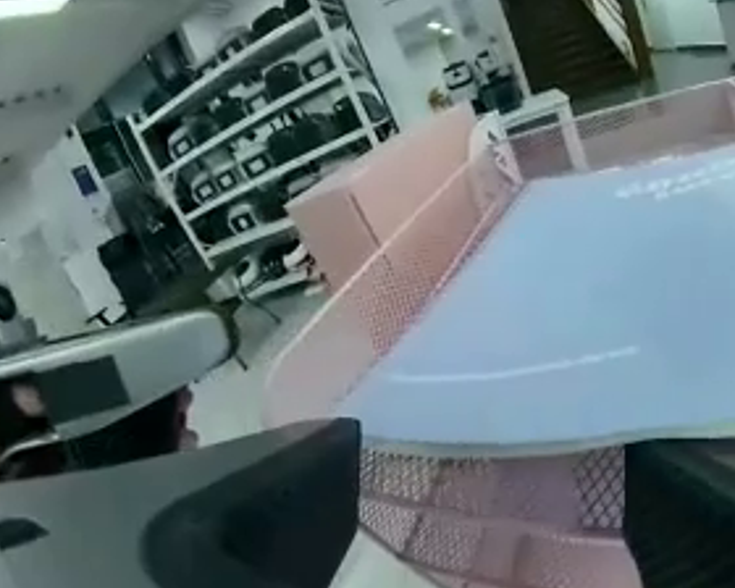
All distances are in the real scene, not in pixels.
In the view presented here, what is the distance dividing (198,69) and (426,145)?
3398 millimetres

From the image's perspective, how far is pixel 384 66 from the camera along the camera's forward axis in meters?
2.651

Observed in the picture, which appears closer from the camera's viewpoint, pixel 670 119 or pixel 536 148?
pixel 670 119

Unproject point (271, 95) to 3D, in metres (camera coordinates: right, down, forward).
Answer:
(-0.769, -1.418, 2.793)

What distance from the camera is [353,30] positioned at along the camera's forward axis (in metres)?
2.583

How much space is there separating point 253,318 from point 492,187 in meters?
3.438

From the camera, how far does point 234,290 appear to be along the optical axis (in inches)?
147.97

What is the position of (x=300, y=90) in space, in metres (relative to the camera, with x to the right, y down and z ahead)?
(-0.531, -1.398, 2.650)

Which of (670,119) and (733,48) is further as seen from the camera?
(733,48)

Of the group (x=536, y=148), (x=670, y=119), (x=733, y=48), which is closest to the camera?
(x=670, y=119)

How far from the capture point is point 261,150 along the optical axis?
307.8 cm

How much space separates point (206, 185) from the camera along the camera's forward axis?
3.457 m

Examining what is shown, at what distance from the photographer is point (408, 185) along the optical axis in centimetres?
27.2

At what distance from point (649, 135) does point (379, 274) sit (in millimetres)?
254

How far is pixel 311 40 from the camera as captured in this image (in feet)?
8.971

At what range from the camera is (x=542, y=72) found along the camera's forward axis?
4.631 meters

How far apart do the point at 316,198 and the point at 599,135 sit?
0.243m

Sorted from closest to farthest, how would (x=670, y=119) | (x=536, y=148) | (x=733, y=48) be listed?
(x=670, y=119) → (x=536, y=148) → (x=733, y=48)

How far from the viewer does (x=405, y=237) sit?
253 millimetres

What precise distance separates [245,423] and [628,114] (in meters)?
2.579

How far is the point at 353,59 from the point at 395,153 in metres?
2.775

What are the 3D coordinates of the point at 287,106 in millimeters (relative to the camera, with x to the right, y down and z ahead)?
(-653, -1364, 2846)

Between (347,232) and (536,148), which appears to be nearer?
(347,232)
